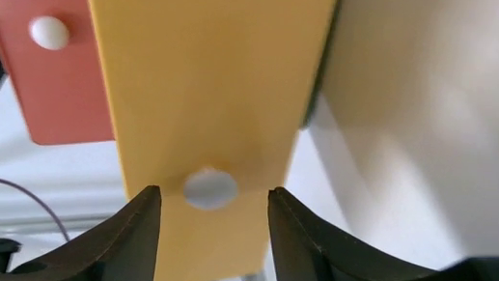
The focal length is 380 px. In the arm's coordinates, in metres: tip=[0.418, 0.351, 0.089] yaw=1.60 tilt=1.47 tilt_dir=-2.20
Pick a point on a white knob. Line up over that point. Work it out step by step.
White knob: at (211, 187)
Going straight down, the gripper lands at: (214, 193)
Offset right in the image: about 0.005 m
Offset up in the image: about 0.004 m
Image right, in the arm's axes = (cos(yaw), sin(yaw)) = (cos(1.60), sin(1.60)) = (-0.029, 1.000)
Image up, in the arm's axes = (-sin(yaw), cos(yaw)) = (-1.000, -0.029)
Move = offset right * image right + offset up * image up = 0.005 * (-0.029, 1.000) + 0.004 * (-1.000, -0.029) = (-0.004, 0.005) m
Goal = tip + move = (0.418, 0.351) + (-0.004, 0.005) = (0.414, 0.356) m
Distance to move = sqrt((-0.004)^2 + 0.005^2) = 0.006 m
Lined up to begin with (within 0.02 m)? 0.006 < 0.02, so yes
